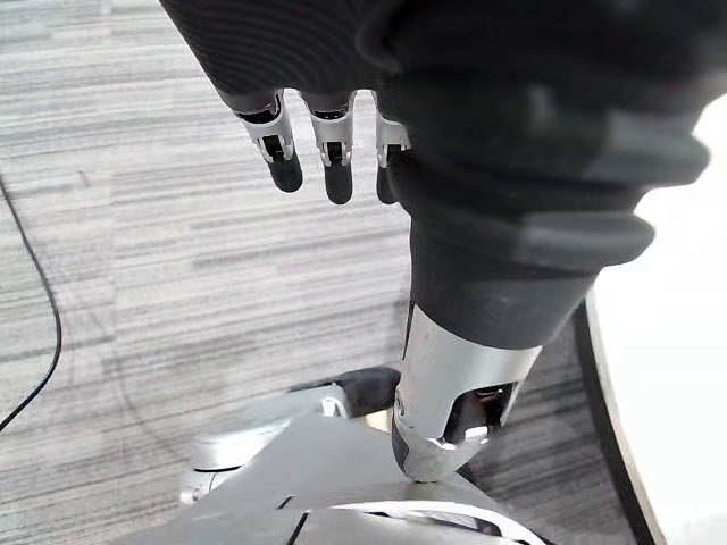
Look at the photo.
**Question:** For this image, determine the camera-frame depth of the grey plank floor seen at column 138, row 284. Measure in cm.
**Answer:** 54.9 centimeters

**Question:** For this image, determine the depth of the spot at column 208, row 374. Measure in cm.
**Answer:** 52.8 centimeters

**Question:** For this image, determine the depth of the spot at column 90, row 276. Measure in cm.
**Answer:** 54.2 centimeters

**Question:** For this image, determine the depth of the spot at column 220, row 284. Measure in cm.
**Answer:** 56.5 centimeters

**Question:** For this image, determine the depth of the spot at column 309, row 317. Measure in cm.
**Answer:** 56.7 centimeters

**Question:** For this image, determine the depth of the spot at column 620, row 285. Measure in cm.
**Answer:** 22.9 centimeters

